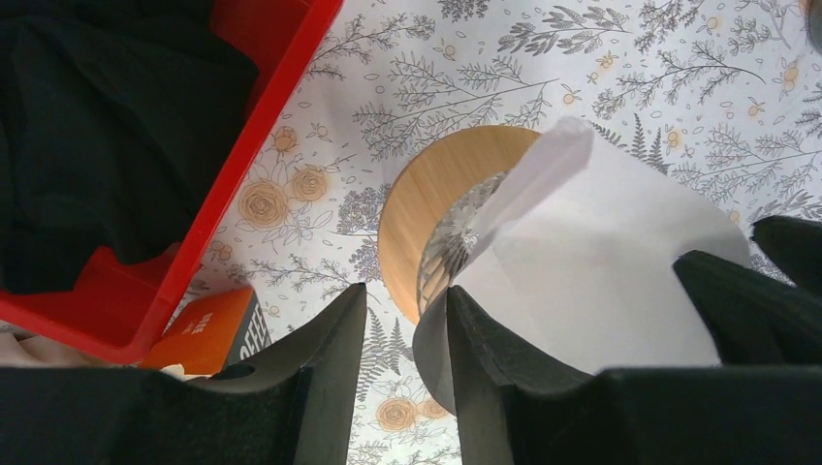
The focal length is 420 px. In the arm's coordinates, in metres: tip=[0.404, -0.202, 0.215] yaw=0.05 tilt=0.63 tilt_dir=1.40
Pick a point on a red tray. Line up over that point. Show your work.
Red tray: pixel (107, 319)
Where the gripper would land: (389, 243)
Error right in the picture: about -0.190 m
Error up in the picture: about -0.072 m
Picture right, in the arm's axes = (cos(yaw), sin(yaw)) = (cos(0.05), sin(0.05)) = (0.999, 0.050)
Picture up, in the arm's axes = (-sin(yaw), cos(yaw)) = (-0.050, 0.999)
Move = error right * picture right + error up * picture up = -0.190 * (0.999, 0.050) + (-0.072) * (-0.050, 0.999) = (-0.186, -0.081) m
Goal = tip + move = (0.404, -0.202) + (-0.186, -0.081) = (0.218, -0.283) m
Length of the move = sqrt((-0.186)^2 + (-0.081)^2) = 0.203 m
Lined up before the move (within 0.02 m)? 0.203 >= 0.02, so no
